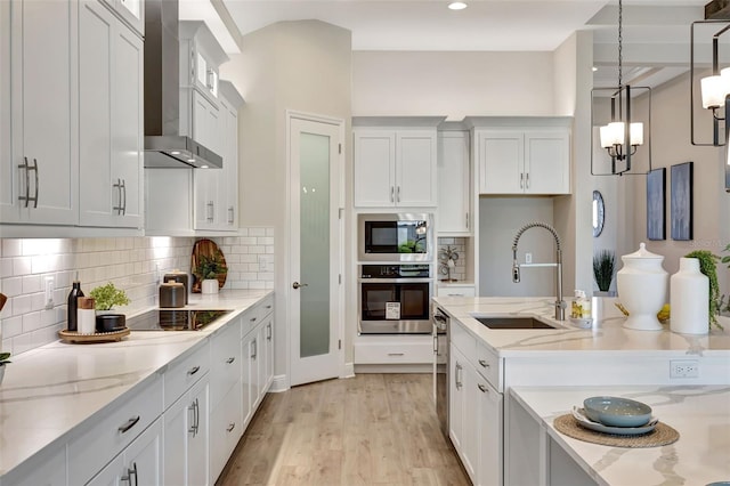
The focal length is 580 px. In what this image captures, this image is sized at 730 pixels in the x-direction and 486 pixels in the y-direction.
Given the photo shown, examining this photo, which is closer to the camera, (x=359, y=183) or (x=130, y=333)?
(x=130, y=333)

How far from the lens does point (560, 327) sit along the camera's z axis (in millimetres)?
2918

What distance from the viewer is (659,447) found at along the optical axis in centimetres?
150

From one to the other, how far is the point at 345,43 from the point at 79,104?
3843 millimetres

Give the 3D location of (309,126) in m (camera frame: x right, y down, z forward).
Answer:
(-0.50, -1.06, 5.25)

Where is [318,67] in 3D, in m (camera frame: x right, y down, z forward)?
(-0.42, -1.61, 5.30)

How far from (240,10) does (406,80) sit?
2111 mm

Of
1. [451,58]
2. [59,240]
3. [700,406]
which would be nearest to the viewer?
[700,406]

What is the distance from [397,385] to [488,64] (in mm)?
3535

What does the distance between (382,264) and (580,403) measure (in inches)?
146

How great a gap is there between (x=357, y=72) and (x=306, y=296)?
8.32 feet

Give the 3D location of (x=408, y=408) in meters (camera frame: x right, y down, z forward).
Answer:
(0.35, 1.32, 4.59)

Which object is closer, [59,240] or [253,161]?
[59,240]

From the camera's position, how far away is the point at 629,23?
17.4ft

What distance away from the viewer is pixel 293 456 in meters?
3.61

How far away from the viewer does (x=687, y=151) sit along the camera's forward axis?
23.5 ft

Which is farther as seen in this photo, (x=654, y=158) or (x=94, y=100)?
(x=654, y=158)

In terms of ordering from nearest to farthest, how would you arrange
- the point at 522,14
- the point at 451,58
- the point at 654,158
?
1. the point at 522,14
2. the point at 451,58
3. the point at 654,158

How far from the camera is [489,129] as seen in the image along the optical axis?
5.79 m

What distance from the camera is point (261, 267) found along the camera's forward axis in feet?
16.9

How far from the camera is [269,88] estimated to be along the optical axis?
5.12 m

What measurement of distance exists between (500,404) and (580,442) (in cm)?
80

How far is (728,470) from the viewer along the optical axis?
1.33 m
